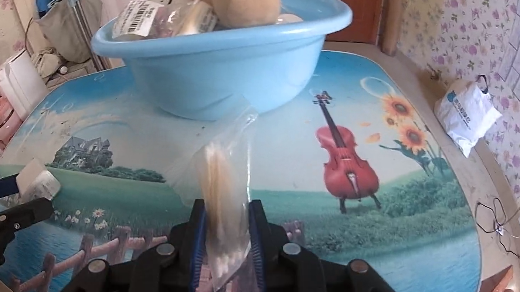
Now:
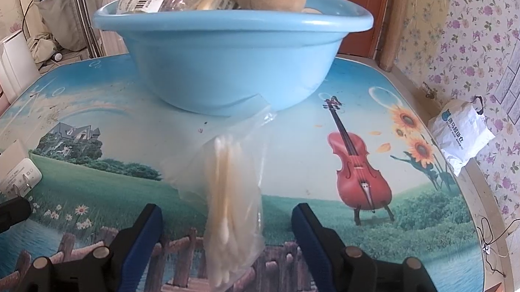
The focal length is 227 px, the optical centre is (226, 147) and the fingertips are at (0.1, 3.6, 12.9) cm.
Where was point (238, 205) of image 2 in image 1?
[228, 205]
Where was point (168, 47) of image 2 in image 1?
[159, 66]
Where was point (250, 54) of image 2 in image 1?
[232, 65]
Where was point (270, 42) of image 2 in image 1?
[249, 54]
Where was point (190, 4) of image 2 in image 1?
[177, 23]
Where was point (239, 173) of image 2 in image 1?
[228, 176]
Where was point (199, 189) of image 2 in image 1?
[195, 192]
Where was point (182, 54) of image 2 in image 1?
[172, 70]
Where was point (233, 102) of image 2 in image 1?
[225, 107]
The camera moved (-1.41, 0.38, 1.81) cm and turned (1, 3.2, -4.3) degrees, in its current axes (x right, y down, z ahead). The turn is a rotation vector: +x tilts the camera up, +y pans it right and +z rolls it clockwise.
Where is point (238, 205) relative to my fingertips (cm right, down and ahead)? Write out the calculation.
Match in image 1: (228, 205)
Lens distortion: small
Corrected for the turn = (228, 205) rotated by (-1, -3.2, 4.3) degrees = (211, 209)
Disparity in x = 211 − 238 = -27 px
Pixels from centre = 211 − 226 = -15 px
Depth = (focal length × move right − pixels from centre × move ahead) ÷ disparity = (227 × (-1.41) − (-15) × 1.81) ÷ (-27) = (-320.07 − (-27.15)) ÷ (-27) = -292.92 ÷ (-27) = 10.8 cm
Right of the camera = (x − centre x) × depth ÷ focal length = (238 − 226) × 10.8 ÷ 227 = 0.6 cm
Down from the camera = (y − centre y) × depth ÷ focal length = (205 − 147) × 10.8 ÷ 227 = 2.8 cm
From the fingertips = (right, down, depth) − fingertips = (0.6, 2.8, 10.8) − (0.1, 3.6, 12.9) = (0.5, -0.8, -2.1) cm
Is that point where the fingertips would close? maybe
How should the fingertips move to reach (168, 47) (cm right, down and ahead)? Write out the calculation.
Match in image 1: (159, 66)
Lens distortion: too large to triangulate
Depth ≈ 12.1 cm
Right of the camera ≈ -3.4 cm
Down from the camera ≈ -5.9 cm
From the fingertips = (right, down, depth) − fingertips = (-3.4, -5.9, 12.1) − (0.1, 3.6, 12.9) = (-3.5, -9.5, -0.8) cm
Is that point where the fingertips would close? no
